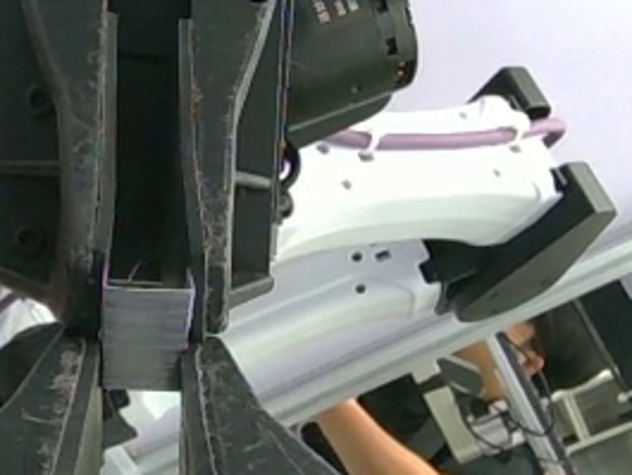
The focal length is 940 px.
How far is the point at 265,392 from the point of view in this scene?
877 mm

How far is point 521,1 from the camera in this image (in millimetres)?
791

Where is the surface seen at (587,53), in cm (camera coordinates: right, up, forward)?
(21.9, 15.1, 82.0)

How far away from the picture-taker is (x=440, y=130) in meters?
0.44

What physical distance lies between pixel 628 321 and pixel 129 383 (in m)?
0.98

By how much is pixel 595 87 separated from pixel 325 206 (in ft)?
1.69

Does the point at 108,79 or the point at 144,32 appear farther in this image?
the point at 144,32

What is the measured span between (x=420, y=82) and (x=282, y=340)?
34.6cm

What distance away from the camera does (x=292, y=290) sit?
53.2 cm

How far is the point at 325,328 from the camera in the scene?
53.0 cm

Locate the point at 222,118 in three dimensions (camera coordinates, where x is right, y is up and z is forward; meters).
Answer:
(-0.016, 0.020, 0.160)

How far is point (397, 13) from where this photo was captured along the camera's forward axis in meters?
0.29

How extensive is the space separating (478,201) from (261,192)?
0.25 meters

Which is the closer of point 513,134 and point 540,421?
point 513,134

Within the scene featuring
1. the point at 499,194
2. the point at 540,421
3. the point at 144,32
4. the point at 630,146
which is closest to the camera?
the point at 144,32

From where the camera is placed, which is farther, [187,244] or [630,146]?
[630,146]

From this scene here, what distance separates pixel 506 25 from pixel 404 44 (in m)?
0.53

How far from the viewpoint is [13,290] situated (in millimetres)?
186

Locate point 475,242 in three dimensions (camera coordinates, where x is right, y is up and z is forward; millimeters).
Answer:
(76, -2, 481)

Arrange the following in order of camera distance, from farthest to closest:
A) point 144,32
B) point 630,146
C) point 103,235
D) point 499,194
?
point 630,146, point 499,194, point 144,32, point 103,235

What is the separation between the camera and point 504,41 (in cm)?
80.4

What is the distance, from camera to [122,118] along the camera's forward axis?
0.659 feet

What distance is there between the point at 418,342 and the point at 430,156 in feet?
1.52
